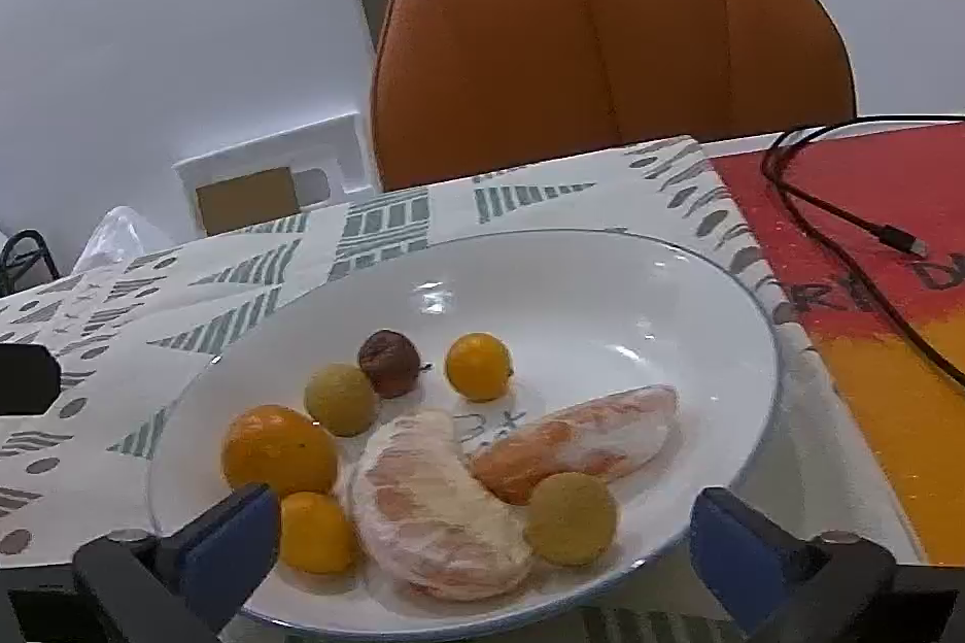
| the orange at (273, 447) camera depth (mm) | 229 |
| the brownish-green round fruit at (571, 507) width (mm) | 24 |
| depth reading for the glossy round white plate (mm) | 289 |
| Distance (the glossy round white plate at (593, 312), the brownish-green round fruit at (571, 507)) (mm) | 106 |
